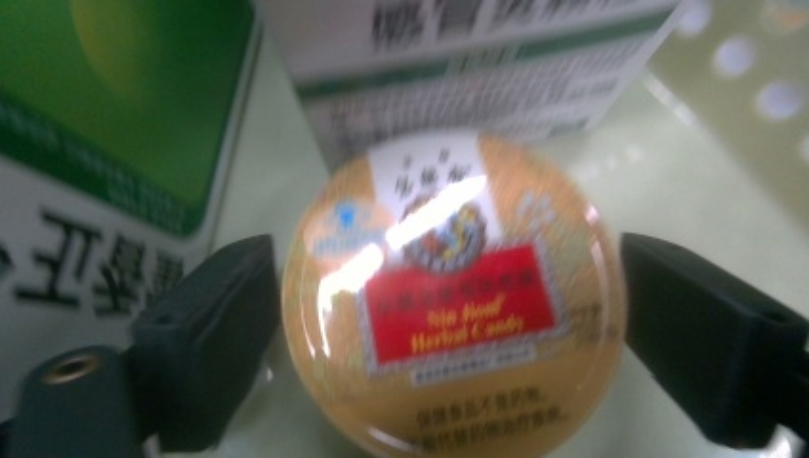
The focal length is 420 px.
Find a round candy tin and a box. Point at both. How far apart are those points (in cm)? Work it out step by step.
Round candy tin: pixel (456, 308), depth ≈ 8.4 cm
Box: pixel (516, 69), depth ≈ 8.3 cm
Difference across the image ≈ 4.9 cm
Depth difference = 8.4 - 8.3 = 0.1 cm
Total distance = √(difference across the image² + depth difference²) = √(4.9² + 0.1²) = 4.9 cm
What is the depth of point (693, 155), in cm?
12.0
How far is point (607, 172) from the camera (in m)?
0.119
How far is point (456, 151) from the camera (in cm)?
9.4
